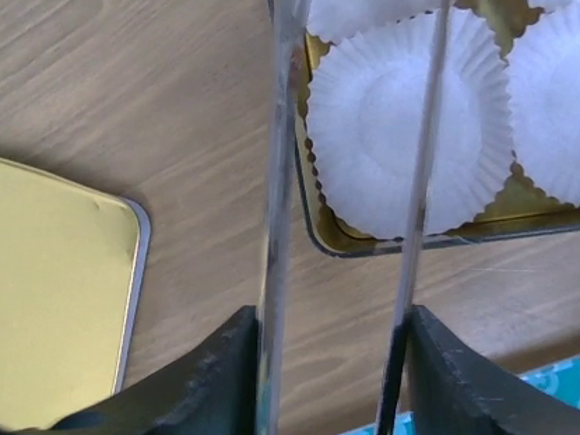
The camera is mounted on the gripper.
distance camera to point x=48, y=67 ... 29 centimetres
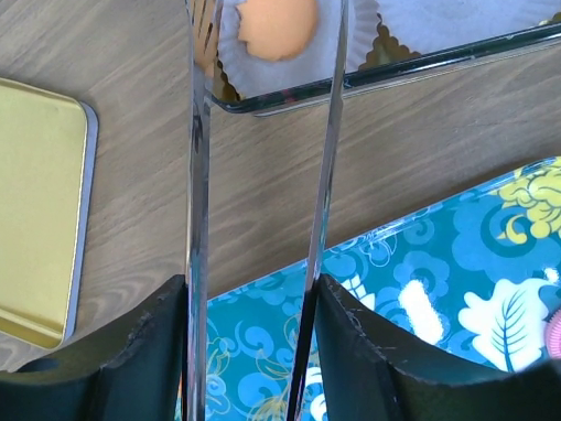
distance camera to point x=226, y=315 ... 26 centimetres
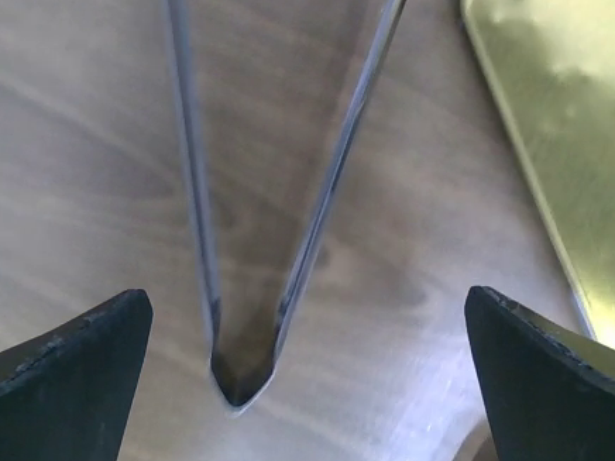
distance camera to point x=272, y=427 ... 19 centimetres
